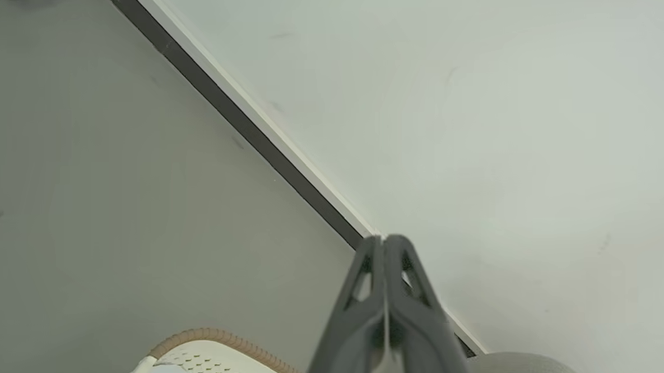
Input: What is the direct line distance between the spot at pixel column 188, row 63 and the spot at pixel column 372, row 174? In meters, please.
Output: 0.369
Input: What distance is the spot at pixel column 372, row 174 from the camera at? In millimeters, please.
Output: 746
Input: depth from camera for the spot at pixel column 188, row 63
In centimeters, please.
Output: 72.3
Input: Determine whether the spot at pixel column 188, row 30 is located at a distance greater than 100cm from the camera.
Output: No.
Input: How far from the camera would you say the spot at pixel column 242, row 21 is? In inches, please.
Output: 25.8
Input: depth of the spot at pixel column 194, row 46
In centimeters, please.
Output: 69.3
